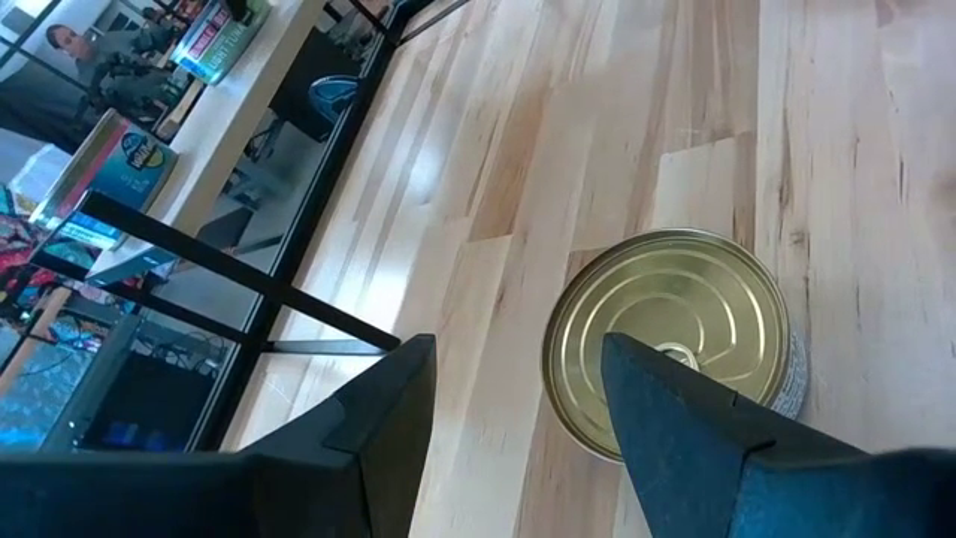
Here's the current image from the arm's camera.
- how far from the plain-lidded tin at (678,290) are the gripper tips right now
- About 81 mm
